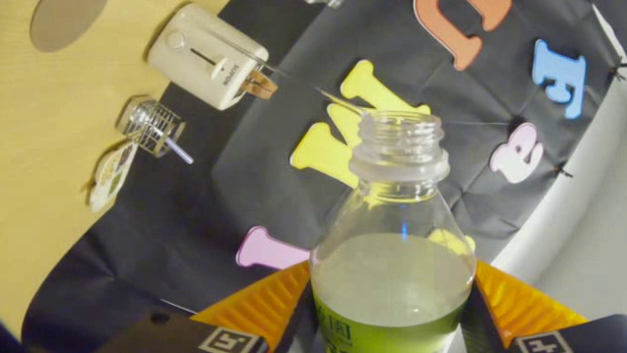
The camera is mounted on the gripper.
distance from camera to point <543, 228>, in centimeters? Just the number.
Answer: 120.2
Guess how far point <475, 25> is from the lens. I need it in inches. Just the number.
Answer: 27.7
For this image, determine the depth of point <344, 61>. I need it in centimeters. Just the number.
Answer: 72.1
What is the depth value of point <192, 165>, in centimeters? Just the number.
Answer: 78.9
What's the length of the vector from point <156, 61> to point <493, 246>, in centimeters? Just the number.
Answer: 134.1
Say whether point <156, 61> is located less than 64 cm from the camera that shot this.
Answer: yes
